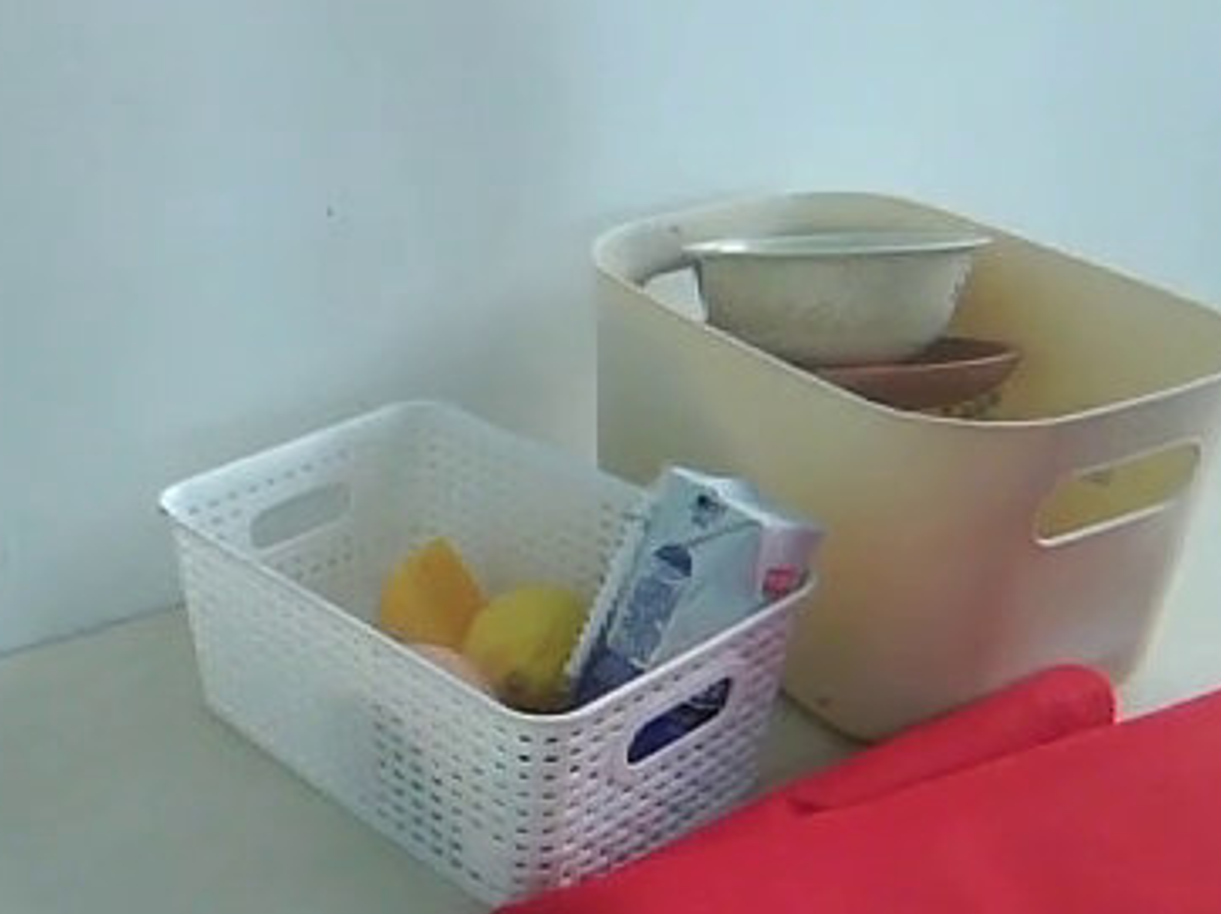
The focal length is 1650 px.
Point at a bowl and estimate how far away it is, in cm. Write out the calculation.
Position in the image: (821, 295)
Opposite edges: (703, 296), (959, 296)
Apparent span = 959 − 703 = 256 px
Physical span ≈ 10.5 cm
Depth = focal length × physical span ÷ apparent span = 1650 × 10.5 ÷ 256 = 67.7 cm
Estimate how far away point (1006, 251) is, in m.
0.730
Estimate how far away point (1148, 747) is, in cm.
59.6
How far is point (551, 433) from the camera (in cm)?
80.5
